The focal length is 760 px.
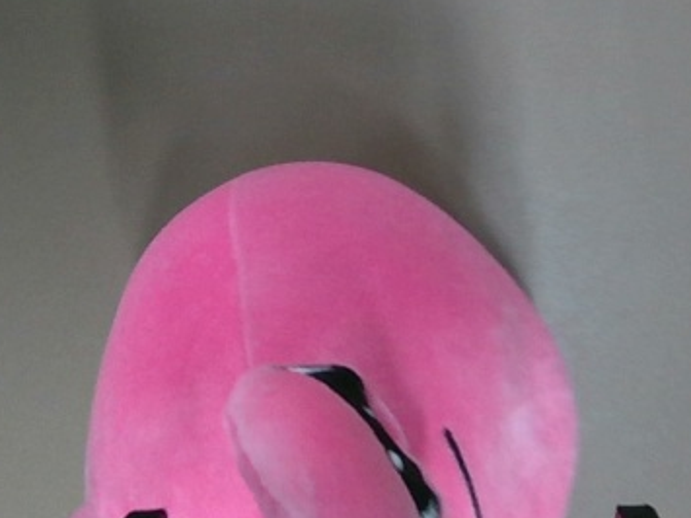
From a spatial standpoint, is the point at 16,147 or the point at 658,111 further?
the point at 16,147

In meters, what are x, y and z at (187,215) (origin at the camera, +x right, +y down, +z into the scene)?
(-0.047, -0.014, 0.239)

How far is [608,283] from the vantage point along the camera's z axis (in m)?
0.304

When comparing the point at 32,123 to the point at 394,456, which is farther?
the point at 32,123

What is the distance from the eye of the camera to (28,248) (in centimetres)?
33.3

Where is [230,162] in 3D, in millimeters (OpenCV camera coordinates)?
(-46, -40, 318)

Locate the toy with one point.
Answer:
(345, 363)

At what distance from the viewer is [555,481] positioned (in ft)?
0.821

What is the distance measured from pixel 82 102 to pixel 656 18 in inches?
9.28

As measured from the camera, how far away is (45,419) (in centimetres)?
34.3

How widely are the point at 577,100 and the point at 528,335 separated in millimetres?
110

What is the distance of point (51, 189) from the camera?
0.328 meters

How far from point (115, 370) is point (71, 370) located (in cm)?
13.0

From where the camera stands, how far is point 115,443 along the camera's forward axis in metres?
0.210

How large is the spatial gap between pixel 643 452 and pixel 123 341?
218 millimetres

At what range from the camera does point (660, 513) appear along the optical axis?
1.034 ft

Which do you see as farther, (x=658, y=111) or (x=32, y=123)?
(x=32, y=123)

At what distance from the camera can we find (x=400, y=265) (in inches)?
8.52
